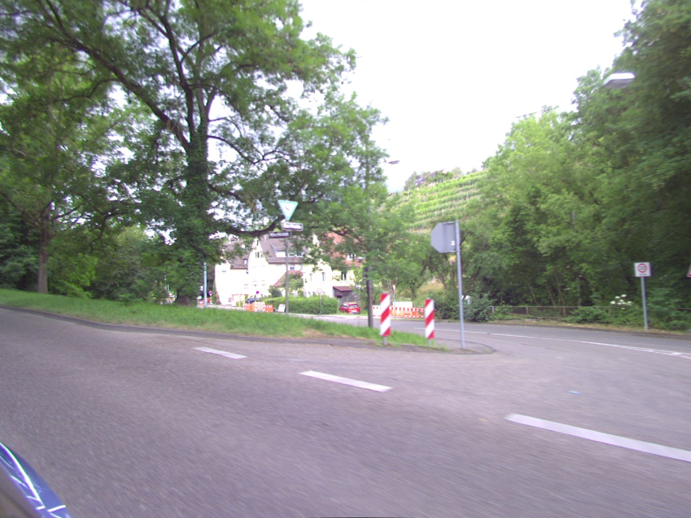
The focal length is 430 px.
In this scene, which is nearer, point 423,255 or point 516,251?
point 423,255

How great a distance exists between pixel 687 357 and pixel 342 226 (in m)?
10.2

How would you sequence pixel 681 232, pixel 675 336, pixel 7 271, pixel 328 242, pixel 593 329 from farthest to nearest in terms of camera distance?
1. pixel 7 271
2. pixel 681 232
3. pixel 593 329
4. pixel 675 336
5. pixel 328 242

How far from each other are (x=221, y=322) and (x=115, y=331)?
238 cm

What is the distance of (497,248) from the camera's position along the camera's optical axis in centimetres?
2766

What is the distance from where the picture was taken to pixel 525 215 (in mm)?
26181

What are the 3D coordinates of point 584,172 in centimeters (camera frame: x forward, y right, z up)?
(2183, 1238, 434)

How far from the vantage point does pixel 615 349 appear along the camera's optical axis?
1289cm

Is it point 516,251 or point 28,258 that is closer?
point 516,251

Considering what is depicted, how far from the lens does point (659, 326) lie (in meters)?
17.6

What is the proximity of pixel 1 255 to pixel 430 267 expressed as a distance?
3042 cm

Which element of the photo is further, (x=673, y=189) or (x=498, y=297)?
(x=498, y=297)

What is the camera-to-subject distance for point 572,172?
76.0 ft

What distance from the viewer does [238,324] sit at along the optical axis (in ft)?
33.5

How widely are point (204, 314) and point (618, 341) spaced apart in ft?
46.4

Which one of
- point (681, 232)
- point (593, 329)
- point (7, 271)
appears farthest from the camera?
point (7, 271)

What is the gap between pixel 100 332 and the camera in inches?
401

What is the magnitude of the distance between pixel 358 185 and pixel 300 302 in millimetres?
35269

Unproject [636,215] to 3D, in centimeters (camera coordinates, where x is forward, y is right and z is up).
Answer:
(1972, 1368, 199)

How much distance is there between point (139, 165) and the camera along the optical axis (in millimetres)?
16533

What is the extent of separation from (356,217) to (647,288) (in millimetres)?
16911

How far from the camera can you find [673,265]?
1995 centimetres

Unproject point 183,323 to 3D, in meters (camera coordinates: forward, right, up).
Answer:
(10.28, -3.80, -1.46)
